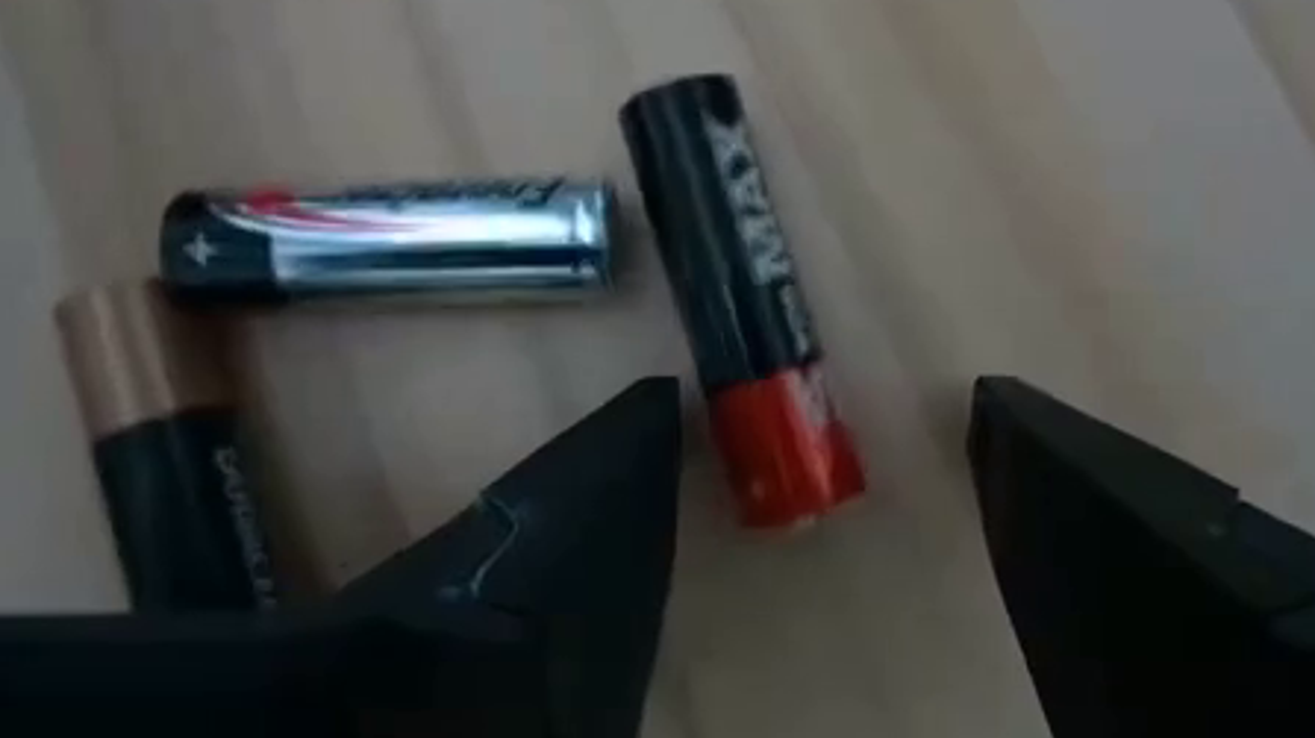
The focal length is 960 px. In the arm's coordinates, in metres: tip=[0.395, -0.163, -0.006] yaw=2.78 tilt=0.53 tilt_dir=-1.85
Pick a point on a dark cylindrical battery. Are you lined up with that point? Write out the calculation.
Dark cylindrical battery: pixel (786, 445)
Spot straight below the gripper: (825, 416)
Error right in the picture ≈ -0.004 m
Error up in the picture ≈ -0.004 m
Picture right, in the arm's axes = (cos(yaw), sin(yaw)) = (cos(2.78), sin(2.78)) = (-0.935, 0.354)
Picture up, in the arm's axes = (-sin(yaw), cos(yaw)) = (-0.354, -0.935)
Move = error right * picture right + error up * picture up = -0.004 * (-0.935, 0.354) + (-0.004) * (-0.354, -0.935) = (0.005, 0.002) m
Target = tip + move = (0.395, -0.163) + (0.005, 0.002) = (0.400, -0.161) m
Length of the move = sqrt(0.005^2 + 0.002^2) = 0.005 m
Lined up (within 0.02 m)? 0.005 < 0.02, so yes
